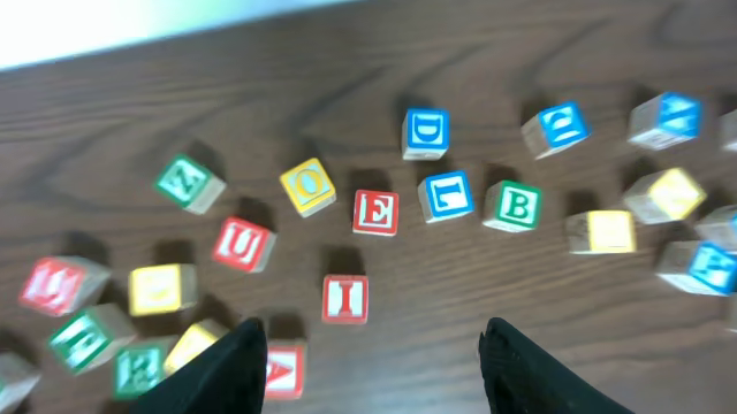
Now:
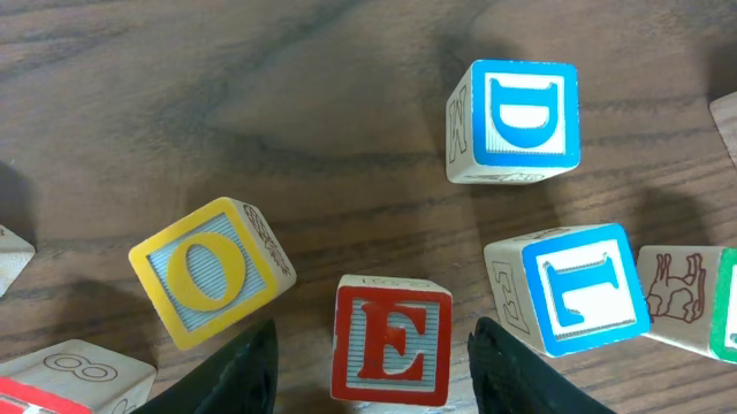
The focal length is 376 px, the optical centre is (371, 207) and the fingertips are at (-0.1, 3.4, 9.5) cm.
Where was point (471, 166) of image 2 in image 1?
[407, 149]
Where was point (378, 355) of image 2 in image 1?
[370, 214]
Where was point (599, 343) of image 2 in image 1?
[454, 215]
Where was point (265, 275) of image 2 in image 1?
[330, 186]
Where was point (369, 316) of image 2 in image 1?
[367, 201]
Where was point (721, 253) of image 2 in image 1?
[502, 182]
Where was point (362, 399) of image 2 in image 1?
[364, 230]
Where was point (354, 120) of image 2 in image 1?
[362, 132]
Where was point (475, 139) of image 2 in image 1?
[408, 138]
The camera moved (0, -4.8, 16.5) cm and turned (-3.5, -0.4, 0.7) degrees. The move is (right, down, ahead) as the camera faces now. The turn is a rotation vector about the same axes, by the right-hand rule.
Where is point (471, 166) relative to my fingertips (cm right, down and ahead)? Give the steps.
In image 1: (407, 149)
Lens distortion: small
Without the rotation = (407, 149) rotated by (3.5, 0.4, -0.7) degrees = (409, 125)
Disparity in x = 409 - 471 = -62 px
Pixels from centre = 409 - 371 = 38 px
Depth = (focal length · move right - pixels from centre · move ahead) / disparity = (376 · 0 - 38 · 16.5) / (-62) = (0 - 627) / (-62) = -627 / (-62) = 10.1 cm
Right of the camera = (x - centre x) · depth / focal length = (471 - 371) · 10.1 / 376 = 2.7 cm
Down from the camera = (y - centre y) · depth / focal length = (166 - 207) · 10.1 / 376 = -1.1 cm
Offset = (right, down, depth) - fingertips = (2.7, -1.1, 10.1) - (-0.1, 3.4, 9.5) = (2.8, -4.5, 0.6) cm
Between the fingers? no
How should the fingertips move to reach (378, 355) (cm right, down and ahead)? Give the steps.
In image 1: (370, 214)
Lens distortion: small
Without the rotation = (370, 214) rotated by (3.5, 0.4, -0.7) degrees = (373, 191)
Disparity in y = 191 - 355 = -164 px
Pixels from centre = 191 - 207 = -16 px
Depth = (focal length · move down - pixels from centre · move ahead) / disparity = (376 · (-4.8) - (-16) · 16.5) / (-164) = (-1804.8 - (-264)) / (-164) = -1540.8 / (-164) = 9.4 cm
Right of the camera = (x - centre x) · depth / focal length = (378 - 371) · 9.4 / 376 = 0.2 cm
Down from the camera = (y - centre y) · depth / focal length = (355 - 207) · 9.4 / 376 = 3.7 cm
Offset = (right, down, depth) - fingertips = (0.2, 3.7, 9.4) - (-0.1, 3.4, 9.5) = (0.3, 0.3, -0.1) cm
Between the fingers? yes
